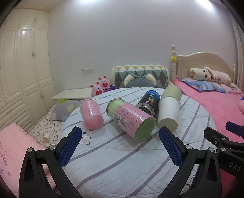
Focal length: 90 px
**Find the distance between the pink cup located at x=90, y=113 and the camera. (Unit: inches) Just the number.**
9.1

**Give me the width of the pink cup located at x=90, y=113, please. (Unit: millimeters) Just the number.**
53

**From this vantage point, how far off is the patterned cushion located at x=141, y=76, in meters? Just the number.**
1.079

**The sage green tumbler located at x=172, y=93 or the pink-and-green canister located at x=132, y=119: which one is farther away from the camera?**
sage green tumbler

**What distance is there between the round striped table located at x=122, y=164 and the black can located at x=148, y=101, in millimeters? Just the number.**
179

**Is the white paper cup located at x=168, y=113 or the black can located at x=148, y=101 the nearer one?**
white paper cup

